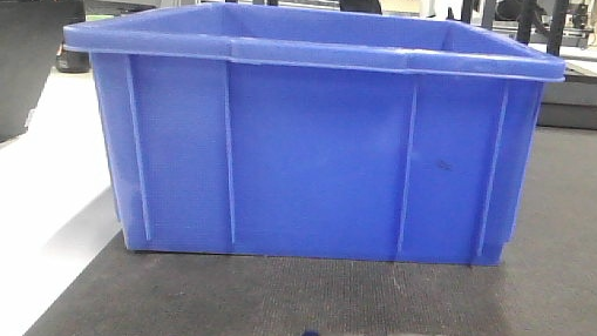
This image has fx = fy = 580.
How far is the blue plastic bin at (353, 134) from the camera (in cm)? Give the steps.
Physical size ≈ 32.3 cm
Edges: (102, 123), (532, 142)
Size in the image = √((532 − 102)² + (142 − 123)²) = 430 px
Depth = focal length × physical size ÷ size in the image = 580 × 32.3 ÷ 430 = 43.6 cm
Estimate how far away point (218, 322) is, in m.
0.384
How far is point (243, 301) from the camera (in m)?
0.410
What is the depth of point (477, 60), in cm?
41.1
